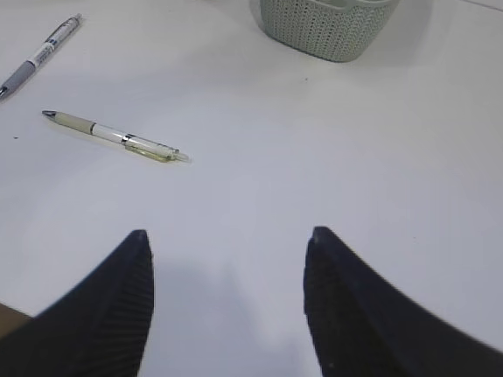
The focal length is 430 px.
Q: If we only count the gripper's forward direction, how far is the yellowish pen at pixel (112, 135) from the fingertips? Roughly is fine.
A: ~28 centimeters
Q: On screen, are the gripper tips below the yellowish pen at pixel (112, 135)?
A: Yes
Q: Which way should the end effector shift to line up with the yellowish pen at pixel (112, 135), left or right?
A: Left
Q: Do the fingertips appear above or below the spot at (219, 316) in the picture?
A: Above
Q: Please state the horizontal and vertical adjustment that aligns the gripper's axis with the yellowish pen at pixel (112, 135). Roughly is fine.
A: 10 centimeters left; 8 centimeters down
